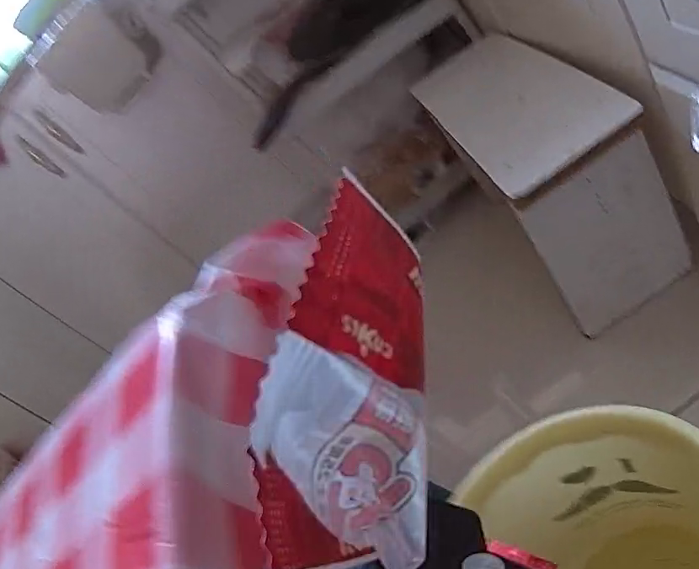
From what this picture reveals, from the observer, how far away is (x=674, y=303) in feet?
1.794

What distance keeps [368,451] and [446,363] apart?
26.87 inches

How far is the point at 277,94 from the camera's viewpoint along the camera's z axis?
928 mm

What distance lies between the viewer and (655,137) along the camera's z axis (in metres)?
0.472

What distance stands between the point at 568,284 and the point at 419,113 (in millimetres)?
452

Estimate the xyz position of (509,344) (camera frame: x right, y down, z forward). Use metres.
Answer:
(0.218, 0.080, 0.682)

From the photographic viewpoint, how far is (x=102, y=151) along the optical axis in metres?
0.968

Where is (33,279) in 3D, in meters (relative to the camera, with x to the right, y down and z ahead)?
(-0.770, -0.032, 1.092)

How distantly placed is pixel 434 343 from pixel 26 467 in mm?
581

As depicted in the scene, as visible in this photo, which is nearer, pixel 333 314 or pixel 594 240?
pixel 333 314

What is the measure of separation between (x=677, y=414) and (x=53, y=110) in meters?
1.162

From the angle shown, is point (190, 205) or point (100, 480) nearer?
point (100, 480)

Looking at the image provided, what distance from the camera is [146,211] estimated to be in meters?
1.069

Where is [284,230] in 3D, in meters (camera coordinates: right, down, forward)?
(-0.063, -0.052, 0.496)

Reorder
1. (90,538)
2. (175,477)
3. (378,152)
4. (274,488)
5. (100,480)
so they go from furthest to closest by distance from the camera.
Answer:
(378,152) > (100,480) > (90,538) > (175,477) > (274,488)

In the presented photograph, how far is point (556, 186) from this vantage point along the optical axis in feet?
1.506

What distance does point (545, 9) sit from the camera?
506 mm

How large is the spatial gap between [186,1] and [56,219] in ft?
2.026

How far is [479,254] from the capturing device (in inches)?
32.38

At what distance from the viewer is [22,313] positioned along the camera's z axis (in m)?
1.130

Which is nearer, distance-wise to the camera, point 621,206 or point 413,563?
point 413,563

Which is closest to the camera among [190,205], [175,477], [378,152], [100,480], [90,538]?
[175,477]

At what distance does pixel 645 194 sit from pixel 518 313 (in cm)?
26.7
